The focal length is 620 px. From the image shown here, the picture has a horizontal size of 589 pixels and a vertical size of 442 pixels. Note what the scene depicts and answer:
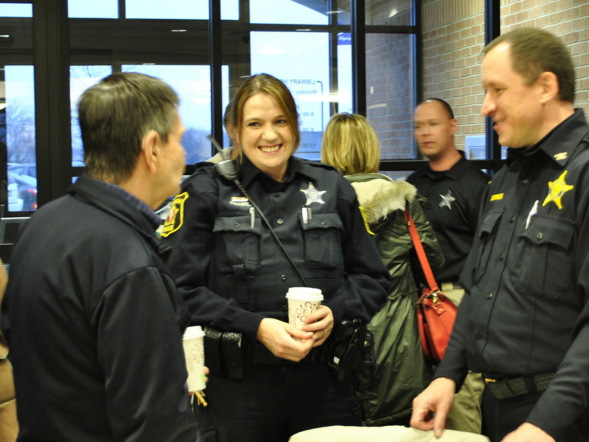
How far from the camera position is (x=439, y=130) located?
346 cm

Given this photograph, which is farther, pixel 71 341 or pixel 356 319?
pixel 356 319

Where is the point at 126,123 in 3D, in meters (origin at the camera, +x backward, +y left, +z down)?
(-1.15, 0.30, -0.18)

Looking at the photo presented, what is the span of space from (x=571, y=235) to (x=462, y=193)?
1935 millimetres

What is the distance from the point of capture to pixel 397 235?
9.42 ft

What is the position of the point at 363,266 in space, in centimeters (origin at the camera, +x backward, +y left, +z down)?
(-201, -22, 15)

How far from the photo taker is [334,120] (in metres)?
3.03

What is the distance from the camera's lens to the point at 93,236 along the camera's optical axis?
41.4 inches

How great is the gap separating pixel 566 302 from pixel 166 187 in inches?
36.2

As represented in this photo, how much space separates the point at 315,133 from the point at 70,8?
1.67 meters

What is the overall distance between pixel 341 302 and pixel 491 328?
0.52m

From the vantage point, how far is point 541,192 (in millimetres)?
1506

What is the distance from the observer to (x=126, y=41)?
12.7 feet

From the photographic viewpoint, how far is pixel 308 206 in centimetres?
194

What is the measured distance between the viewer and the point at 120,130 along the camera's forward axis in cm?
114

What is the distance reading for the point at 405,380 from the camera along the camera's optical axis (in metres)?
2.82

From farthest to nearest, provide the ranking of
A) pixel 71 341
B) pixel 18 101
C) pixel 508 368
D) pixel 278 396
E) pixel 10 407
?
pixel 18 101 → pixel 10 407 → pixel 278 396 → pixel 508 368 → pixel 71 341

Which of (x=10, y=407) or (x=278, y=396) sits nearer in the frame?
(x=278, y=396)

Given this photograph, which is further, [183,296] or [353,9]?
[353,9]

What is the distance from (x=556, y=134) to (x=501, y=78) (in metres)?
0.20

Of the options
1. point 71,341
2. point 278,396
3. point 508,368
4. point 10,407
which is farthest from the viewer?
point 10,407

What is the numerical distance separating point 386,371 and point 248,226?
128 centimetres

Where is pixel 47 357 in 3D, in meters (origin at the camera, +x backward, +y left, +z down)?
(-1.05, 0.41, 0.23)
